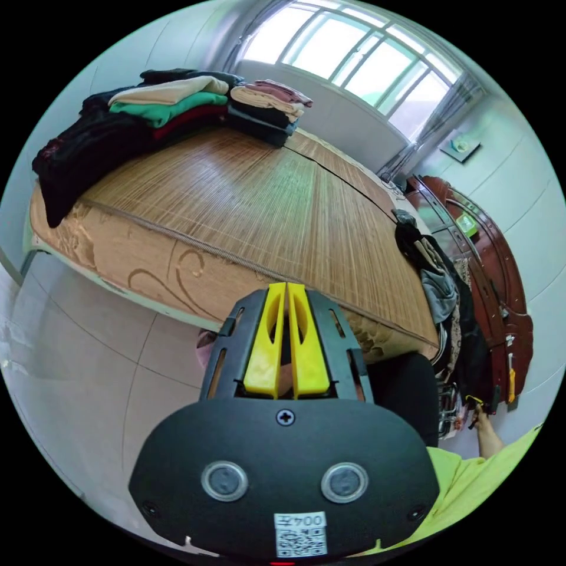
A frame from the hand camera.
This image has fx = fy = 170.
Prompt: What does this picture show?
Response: A fisheye view from above a black gripper with yellow fingers shows a bed covered by a woven mat, with stacks of folded clothes on it and a bright window behind.

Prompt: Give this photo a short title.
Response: Folded Clothes on a Bed

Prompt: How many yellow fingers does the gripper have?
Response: The gripper has two yellow fingers.

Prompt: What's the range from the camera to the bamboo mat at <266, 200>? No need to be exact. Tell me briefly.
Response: Approximately 17 inches.

